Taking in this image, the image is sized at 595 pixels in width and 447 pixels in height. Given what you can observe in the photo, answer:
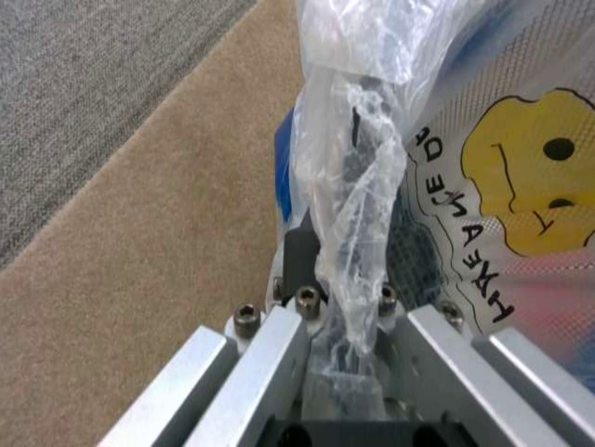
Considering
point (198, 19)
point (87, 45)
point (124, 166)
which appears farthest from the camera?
point (198, 19)

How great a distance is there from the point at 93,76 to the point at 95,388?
306mm

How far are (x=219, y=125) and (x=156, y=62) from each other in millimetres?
122

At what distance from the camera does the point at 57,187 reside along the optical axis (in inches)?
13.79

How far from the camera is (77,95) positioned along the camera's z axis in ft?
1.289

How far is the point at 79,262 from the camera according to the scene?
0.325 meters

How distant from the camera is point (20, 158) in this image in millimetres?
352

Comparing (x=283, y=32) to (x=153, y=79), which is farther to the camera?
(x=283, y=32)

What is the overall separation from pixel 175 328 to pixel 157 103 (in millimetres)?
236

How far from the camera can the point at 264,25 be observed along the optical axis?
0.504 m

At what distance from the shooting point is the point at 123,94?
0.409m

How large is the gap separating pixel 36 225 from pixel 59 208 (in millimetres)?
25

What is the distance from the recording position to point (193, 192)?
382 millimetres

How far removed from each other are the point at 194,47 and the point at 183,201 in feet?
0.669

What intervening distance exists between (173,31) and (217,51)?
0.073 metres

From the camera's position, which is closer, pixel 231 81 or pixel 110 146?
pixel 110 146

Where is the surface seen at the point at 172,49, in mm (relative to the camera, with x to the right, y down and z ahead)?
(-186, -199, 453)

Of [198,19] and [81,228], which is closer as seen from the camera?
[81,228]

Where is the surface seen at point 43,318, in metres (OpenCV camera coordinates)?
(-0.255, 0.070, 0.302)

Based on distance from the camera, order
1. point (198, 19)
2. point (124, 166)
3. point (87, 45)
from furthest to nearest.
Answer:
point (198, 19)
point (87, 45)
point (124, 166)

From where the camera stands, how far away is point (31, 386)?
0.283m

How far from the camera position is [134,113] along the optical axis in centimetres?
40.4

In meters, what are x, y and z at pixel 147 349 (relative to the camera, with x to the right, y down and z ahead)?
(-0.155, 0.097, 0.314)
